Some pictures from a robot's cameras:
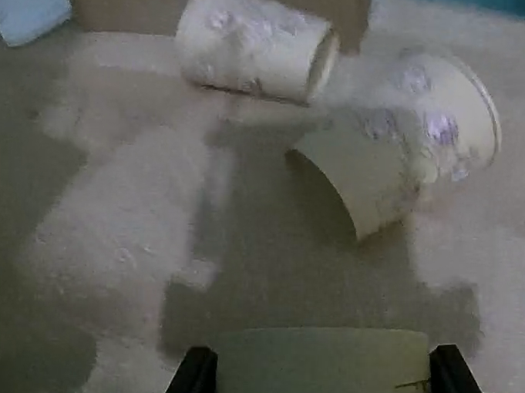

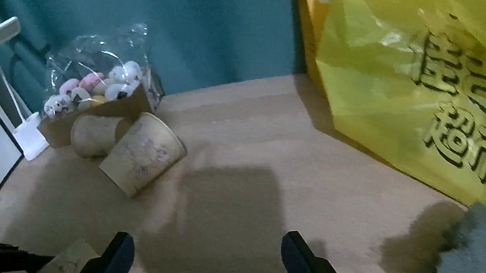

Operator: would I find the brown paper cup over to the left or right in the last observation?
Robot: Left
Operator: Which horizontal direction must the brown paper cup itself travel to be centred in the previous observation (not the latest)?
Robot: Left
